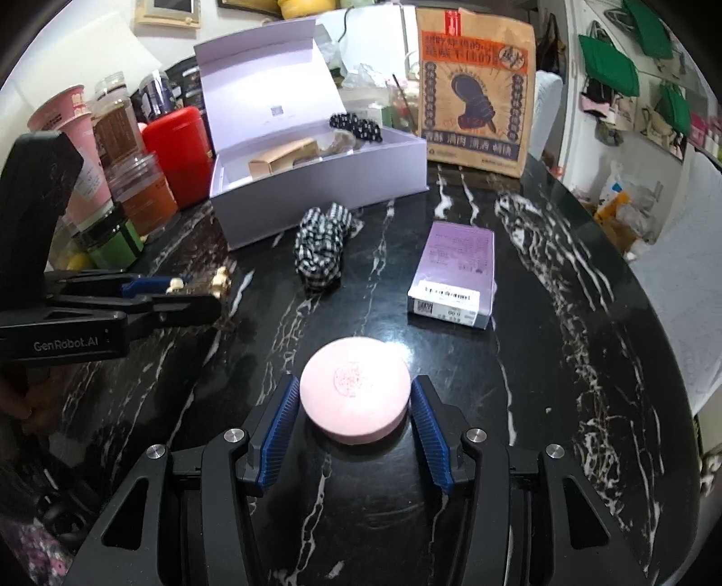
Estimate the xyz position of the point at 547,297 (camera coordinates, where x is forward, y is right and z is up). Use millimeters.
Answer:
(165, 137, 7)

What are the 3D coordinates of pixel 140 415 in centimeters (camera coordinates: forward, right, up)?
(13.3, -14.4, -7.2)

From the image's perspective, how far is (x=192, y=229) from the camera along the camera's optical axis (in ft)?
0.968

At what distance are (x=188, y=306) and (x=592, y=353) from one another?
245 mm

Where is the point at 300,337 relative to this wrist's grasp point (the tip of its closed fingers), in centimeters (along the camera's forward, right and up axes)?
(3.7, -3.5, 1.8)

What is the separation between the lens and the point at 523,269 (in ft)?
0.611

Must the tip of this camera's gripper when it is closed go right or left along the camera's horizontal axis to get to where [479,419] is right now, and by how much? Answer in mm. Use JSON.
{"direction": "right", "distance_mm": 60}

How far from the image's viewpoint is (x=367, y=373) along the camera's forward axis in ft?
0.389

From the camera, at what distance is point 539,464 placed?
6.0 centimetres

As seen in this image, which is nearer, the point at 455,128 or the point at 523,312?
the point at 523,312

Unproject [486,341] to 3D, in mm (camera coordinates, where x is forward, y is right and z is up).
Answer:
(149, 77, -19)

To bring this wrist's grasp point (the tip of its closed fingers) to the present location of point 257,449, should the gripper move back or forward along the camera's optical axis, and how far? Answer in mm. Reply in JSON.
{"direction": "back", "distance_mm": 59}

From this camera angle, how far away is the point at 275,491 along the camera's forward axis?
0.346 feet

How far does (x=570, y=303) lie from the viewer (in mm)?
159

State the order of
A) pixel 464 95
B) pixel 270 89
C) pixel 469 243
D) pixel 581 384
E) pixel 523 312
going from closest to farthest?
1. pixel 581 384
2. pixel 523 312
3. pixel 469 243
4. pixel 464 95
5. pixel 270 89

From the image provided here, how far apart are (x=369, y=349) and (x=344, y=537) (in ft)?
0.292

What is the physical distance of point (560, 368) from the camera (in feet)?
0.422

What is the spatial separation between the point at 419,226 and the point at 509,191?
0.155 metres

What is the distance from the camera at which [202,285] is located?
159mm

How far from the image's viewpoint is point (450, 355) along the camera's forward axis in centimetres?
14.6

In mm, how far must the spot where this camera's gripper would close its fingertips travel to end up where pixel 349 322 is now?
50

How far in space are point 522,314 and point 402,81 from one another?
0.543 m

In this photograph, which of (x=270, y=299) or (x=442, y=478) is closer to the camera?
(x=442, y=478)

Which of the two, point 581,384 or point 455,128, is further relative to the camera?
point 455,128

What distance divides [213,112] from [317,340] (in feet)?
1.402

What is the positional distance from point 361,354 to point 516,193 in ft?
0.962

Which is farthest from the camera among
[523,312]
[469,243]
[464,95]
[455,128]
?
[455,128]
